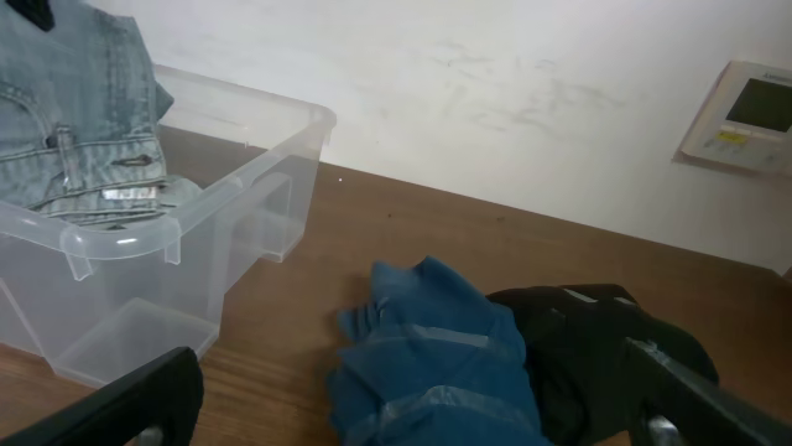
the container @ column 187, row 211 fingertip range ... 0.148 m
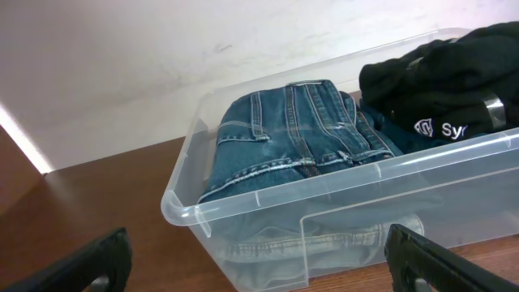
the jeans @ column 299, row 139 fingertip range ... 0.177 m
